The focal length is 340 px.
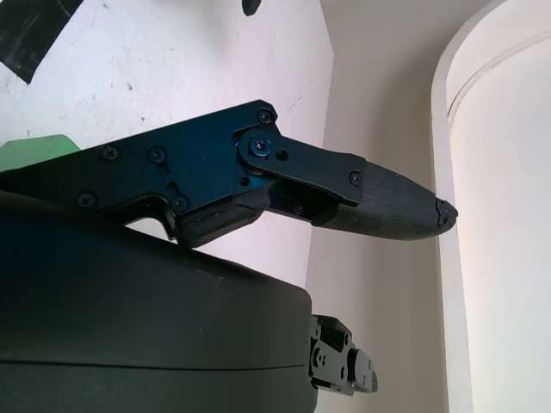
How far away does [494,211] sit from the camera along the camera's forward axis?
69.6cm

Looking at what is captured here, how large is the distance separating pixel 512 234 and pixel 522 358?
9.05 inches

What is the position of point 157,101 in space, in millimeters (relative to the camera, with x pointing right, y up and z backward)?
(-110, 92, -295)

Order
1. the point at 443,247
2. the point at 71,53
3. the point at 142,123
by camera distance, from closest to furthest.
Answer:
the point at 71,53 → the point at 142,123 → the point at 443,247

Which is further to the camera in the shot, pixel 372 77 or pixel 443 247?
pixel 372 77

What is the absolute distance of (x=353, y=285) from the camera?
0.682 metres

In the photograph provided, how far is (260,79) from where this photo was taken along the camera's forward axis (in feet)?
1.658

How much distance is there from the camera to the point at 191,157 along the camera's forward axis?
8.1 centimetres

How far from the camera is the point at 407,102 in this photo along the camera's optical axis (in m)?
0.861

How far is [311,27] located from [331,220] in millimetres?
798

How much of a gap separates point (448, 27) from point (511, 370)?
85.8 centimetres

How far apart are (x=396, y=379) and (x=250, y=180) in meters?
0.635

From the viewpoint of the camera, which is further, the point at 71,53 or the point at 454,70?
the point at 454,70

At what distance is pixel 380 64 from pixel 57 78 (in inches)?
35.17

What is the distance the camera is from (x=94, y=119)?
0.768 feet

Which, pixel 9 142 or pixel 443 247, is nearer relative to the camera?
pixel 9 142

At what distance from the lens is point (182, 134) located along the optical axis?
3.22 inches

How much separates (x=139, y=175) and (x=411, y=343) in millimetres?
649

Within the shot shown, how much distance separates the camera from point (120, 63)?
0.841 feet

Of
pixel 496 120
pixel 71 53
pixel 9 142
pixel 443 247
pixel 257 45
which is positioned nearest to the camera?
pixel 9 142

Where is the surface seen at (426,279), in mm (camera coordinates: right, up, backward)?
(277, -138, -650)

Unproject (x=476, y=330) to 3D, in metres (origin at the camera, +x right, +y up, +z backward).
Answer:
(0.354, -0.226, -0.613)

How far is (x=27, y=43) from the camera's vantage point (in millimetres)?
193
